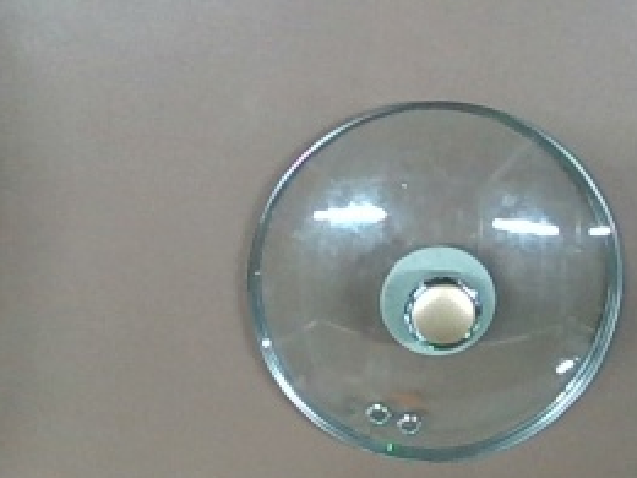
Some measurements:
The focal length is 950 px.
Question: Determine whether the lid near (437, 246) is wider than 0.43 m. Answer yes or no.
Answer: no

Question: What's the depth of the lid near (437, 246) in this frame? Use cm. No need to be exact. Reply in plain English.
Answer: Looking through the camera, the lid near (437, 246) is about 61 cm away.

